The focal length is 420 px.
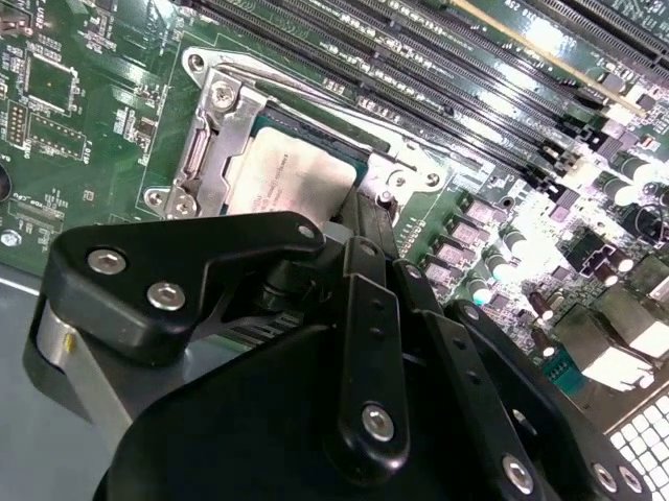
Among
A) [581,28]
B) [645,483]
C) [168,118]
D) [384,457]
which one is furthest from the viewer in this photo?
[168,118]

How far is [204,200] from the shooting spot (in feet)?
0.526

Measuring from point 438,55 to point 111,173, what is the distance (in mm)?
130

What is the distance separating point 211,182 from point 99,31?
0.061 metres

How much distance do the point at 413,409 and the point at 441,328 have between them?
0.077ft

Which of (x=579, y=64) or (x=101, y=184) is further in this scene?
(x=101, y=184)

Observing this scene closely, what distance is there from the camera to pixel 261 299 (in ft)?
0.364

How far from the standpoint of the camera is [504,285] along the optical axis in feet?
0.604

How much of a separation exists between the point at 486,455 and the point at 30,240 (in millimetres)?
196

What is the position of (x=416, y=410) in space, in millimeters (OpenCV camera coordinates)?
(16, 32, 81)

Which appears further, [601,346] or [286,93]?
[601,346]

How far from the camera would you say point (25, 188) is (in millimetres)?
167

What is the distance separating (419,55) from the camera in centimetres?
13.7

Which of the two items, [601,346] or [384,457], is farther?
[601,346]

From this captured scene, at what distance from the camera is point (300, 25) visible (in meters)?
0.133

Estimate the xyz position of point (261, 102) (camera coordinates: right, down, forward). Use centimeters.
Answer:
(-2.4, -5.0, 14.2)

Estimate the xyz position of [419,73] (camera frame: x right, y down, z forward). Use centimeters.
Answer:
(2.9, -5.9, 14.0)

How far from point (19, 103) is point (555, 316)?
0.782 feet

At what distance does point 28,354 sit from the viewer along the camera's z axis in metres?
0.082

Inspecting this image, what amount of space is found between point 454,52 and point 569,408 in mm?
111

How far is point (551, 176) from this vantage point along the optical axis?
0.481 feet

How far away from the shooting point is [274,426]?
0.065 metres

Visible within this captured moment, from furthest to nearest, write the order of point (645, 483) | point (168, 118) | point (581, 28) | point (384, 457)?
1. point (168, 118)
2. point (581, 28)
3. point (645, 483)
4. point (384, 457)
